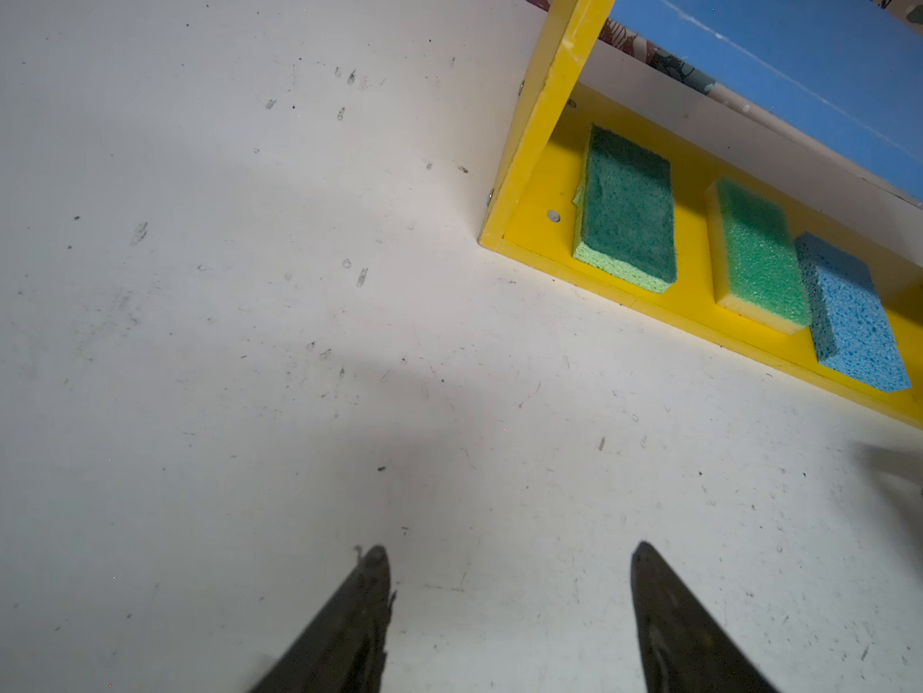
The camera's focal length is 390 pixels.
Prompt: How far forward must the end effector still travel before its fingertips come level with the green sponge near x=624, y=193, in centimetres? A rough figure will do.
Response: 22 cm along the approach axis.

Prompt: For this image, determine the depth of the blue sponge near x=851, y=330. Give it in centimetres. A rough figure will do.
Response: The depth is 31 cm.

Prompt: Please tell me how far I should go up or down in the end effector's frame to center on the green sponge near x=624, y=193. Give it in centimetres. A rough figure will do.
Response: About 5 cm up.

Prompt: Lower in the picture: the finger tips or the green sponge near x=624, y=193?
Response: In the picture, the finger tips appear lower than the green sponge near x=624, y=193.

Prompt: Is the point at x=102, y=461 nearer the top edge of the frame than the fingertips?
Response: Yes.

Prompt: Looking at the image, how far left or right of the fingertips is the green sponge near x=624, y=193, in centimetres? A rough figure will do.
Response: My estimate is 8 cm to the right.

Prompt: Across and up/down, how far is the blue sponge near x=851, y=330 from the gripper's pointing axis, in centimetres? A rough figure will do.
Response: It's 27 cm to the right and 5 cm down in the gripper's frame.

